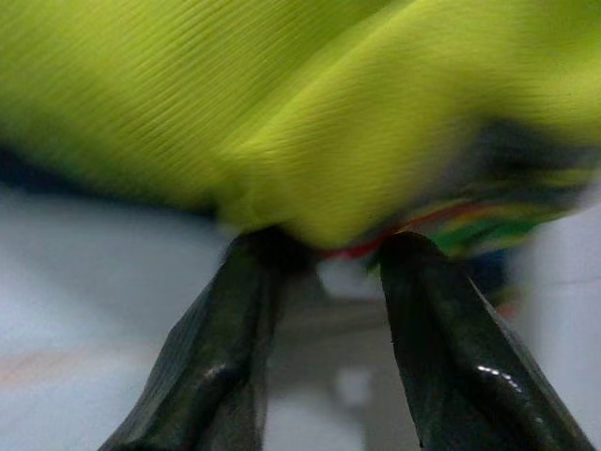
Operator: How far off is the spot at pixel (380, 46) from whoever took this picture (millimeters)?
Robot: The spot at pixel (380, 46) appears at a camera distance of 60 mm.
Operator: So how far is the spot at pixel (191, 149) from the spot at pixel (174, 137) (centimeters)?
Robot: The distance separating the spot at pixel (191, 149) and the spot at pixel (174, 137) is roughly 0.3 cm.
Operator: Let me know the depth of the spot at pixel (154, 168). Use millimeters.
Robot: From where the picture was taken, the spot at pixel (154, 168) is about 68 mm away.
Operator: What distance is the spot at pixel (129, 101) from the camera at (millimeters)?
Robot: In camera coordinates, the spot at pixel (129, 101) has a depth of 62 mm.
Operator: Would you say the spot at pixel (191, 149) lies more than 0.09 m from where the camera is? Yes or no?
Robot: no
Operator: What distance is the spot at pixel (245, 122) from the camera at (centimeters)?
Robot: Along the camera's viewing axis, the spot at pixel (245, 122) is 6.7 cm out.
